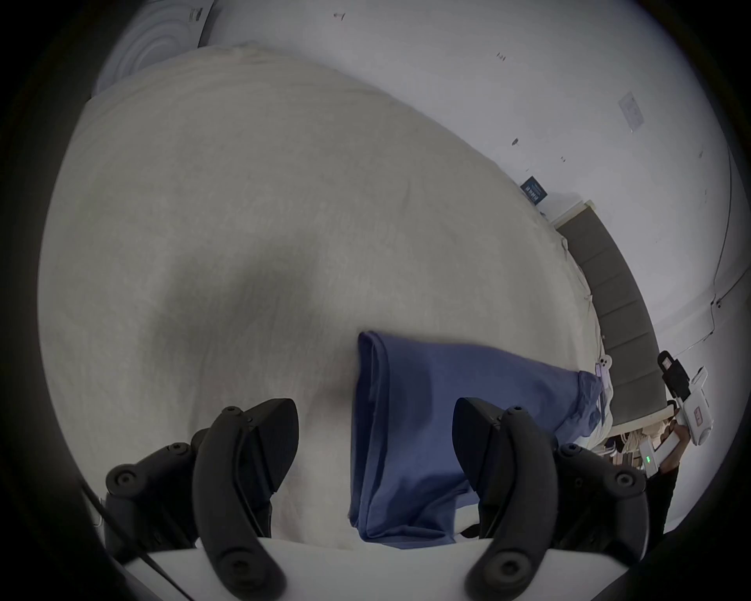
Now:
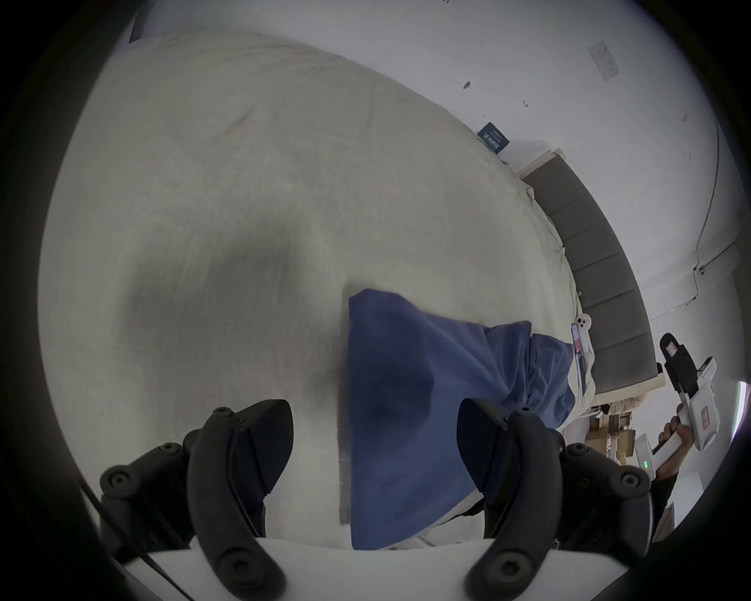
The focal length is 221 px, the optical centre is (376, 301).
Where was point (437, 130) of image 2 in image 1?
[501, 195]
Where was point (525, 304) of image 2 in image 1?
[564, 347]
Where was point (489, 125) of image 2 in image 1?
[531, 178]
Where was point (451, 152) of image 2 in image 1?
[514, 219]
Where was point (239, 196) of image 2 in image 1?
[437, 270]
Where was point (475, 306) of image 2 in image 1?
[540, 348]
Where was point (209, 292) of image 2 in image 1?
[442, 337]
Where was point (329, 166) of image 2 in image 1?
[468, 248]
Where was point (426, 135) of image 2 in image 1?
[498, 205]
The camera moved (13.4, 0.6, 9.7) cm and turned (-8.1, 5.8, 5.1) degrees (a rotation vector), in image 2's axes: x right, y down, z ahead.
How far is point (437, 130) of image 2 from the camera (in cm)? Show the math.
Same point in image 1: (501, 195)
Lens distortion: too large to triangulate
Depth ≈ 43.5 cm
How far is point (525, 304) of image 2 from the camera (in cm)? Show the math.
Same point in image 1: (564, 347)
Lens distortion: too large to triangulate
Depth ≈ 33.7 cm
